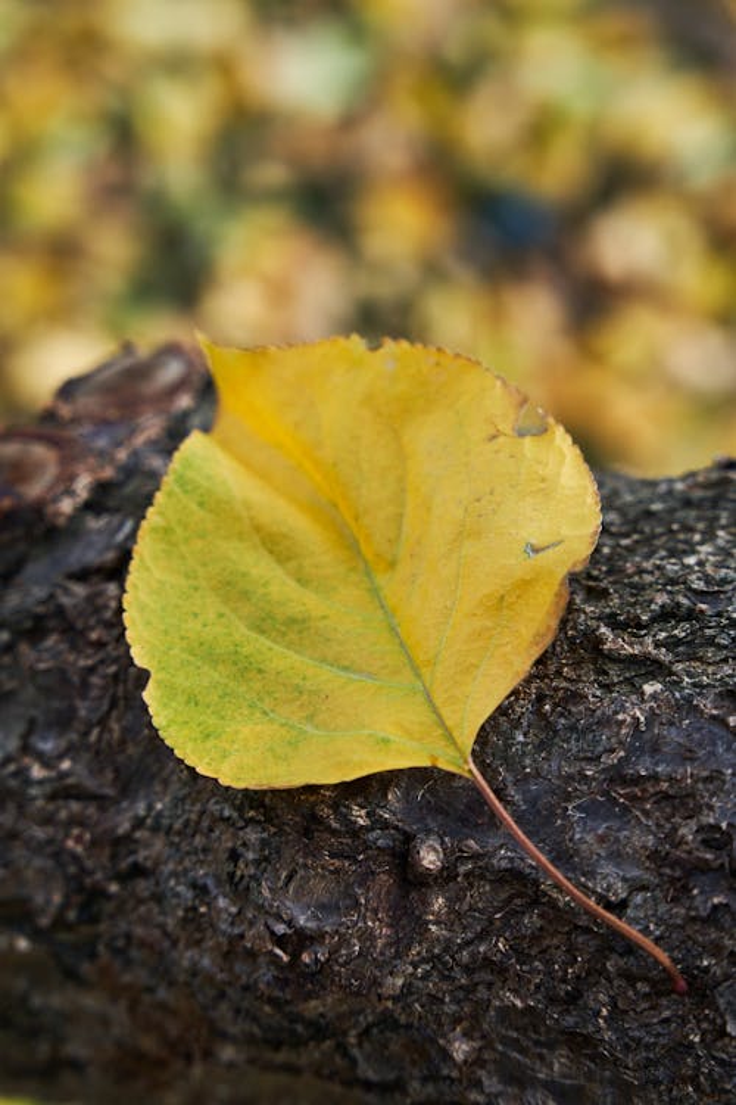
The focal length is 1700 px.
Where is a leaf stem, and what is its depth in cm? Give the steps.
Pixel: (571, 889)
Edges: (468, 765), (686, 992)
Size in pixels = √((686 − 468)² + (992 − 765)²) = 315 px
True size ≈ 3.8 cm
Depth = focal length × true size / size in pixels = 1700 × 3.8 / 315 = 20.5 cm
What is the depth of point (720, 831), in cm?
20.9
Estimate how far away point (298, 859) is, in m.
0.22
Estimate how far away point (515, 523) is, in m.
0.22
